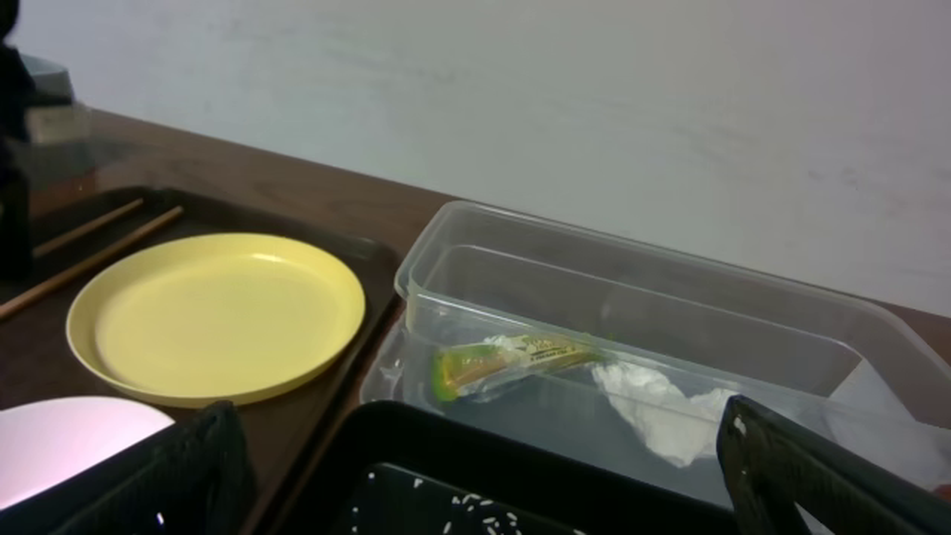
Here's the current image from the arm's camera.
In the pointing direction, the distance still to close between the jaws and the yellow plate at (219,317) is 0.226 m.
With respect to the fingers, the yellow plate at (219,317) is located on the left.
